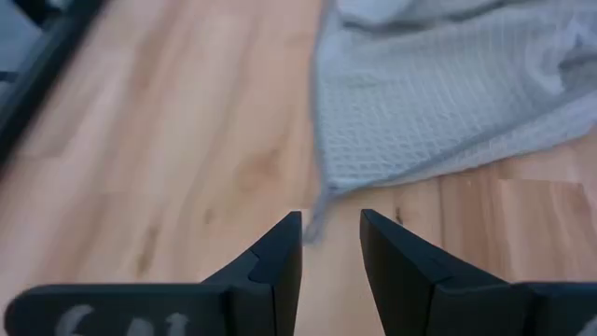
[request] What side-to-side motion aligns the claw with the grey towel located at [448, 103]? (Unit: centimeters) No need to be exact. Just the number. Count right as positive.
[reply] 9
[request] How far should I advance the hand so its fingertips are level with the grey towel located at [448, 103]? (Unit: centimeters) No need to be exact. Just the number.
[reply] 11
